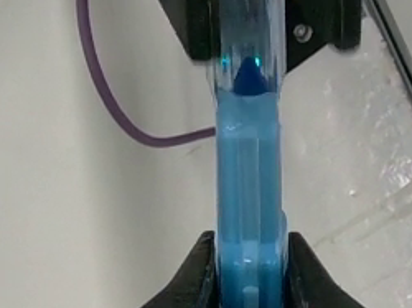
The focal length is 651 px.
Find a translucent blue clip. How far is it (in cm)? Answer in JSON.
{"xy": [249, 223], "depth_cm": 10.9}
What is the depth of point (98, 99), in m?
0.610
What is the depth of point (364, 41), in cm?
42.4
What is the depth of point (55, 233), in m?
0.592
